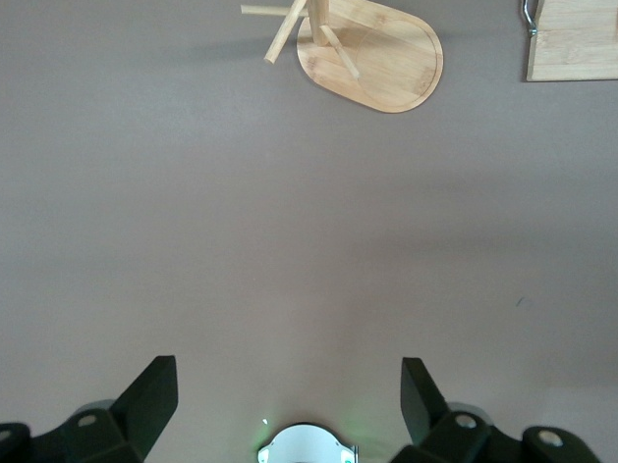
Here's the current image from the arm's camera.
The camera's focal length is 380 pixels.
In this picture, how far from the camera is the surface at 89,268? 26.7 inches
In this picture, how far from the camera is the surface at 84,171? 25.1 inches
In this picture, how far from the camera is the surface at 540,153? 23.3 inches
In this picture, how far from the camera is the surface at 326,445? 27.8 inches
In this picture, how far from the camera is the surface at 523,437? 3.9 inches
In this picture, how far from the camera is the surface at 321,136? 23.8 inches
